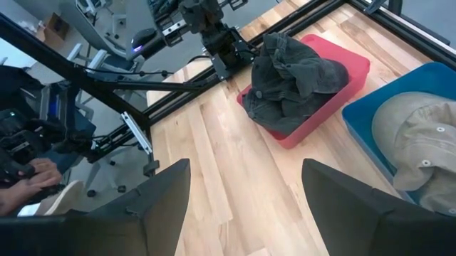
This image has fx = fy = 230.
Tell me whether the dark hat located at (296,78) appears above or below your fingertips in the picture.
above
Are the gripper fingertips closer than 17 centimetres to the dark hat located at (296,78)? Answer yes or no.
no
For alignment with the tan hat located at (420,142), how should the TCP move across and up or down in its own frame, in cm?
right: 25.4 centimetres; down: 7.0 centimetres
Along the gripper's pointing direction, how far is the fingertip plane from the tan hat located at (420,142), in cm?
19.0 centimetres
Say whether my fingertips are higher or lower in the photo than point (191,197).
higher
